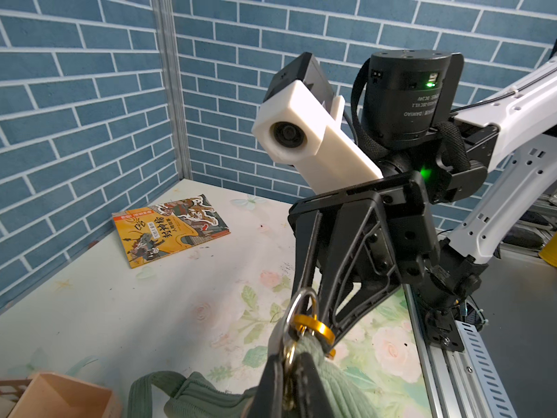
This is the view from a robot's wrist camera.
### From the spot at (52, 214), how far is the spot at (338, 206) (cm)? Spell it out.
Fifty-six centimetres.

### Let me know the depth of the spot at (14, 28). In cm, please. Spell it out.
Thirty-eight centimetres.

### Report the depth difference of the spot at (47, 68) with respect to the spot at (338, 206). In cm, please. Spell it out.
Twenty-seven centimetres.

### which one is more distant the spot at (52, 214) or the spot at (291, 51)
The spot at (291, 51).

